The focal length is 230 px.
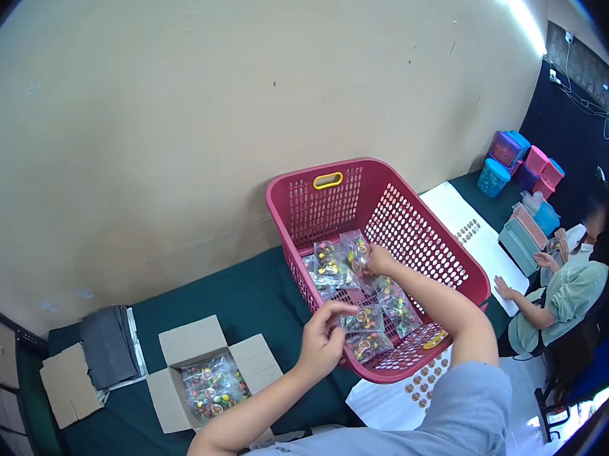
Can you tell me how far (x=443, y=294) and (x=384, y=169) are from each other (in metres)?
0.457

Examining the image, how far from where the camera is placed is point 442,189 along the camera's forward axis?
45.50 inches

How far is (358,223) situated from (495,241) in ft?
2.705

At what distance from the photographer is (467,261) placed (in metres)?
0.503

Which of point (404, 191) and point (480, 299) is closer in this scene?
point (480, 299)

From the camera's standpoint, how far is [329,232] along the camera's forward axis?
85.7 centimetres

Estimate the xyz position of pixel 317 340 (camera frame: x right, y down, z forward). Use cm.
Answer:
(1.9, 15.7, 29.9)

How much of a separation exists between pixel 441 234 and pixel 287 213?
456mm

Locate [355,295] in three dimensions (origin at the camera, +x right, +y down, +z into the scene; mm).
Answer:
(168, 220, 734)

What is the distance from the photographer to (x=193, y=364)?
54.8 cm

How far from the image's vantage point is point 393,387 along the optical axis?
53.9 cm

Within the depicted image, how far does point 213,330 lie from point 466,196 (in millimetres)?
1449

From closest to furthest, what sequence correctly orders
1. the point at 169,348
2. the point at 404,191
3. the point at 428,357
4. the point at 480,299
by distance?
the point at 428,357, the point at 480,299, the point at 169,348, the point at 404,191

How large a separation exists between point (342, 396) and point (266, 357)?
0.835ft

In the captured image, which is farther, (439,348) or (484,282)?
(484,282)

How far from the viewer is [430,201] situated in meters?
1.101

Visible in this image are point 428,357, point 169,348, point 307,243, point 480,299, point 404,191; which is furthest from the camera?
point 307,243

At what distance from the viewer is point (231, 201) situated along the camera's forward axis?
65.2cm

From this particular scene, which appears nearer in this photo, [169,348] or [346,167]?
[169,348]

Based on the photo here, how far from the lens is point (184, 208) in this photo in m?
0.589

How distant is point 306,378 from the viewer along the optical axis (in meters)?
0.286

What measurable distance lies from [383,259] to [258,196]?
391 mm

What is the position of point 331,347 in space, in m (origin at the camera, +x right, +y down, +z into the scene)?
(0.039, 0.167, 0.295)
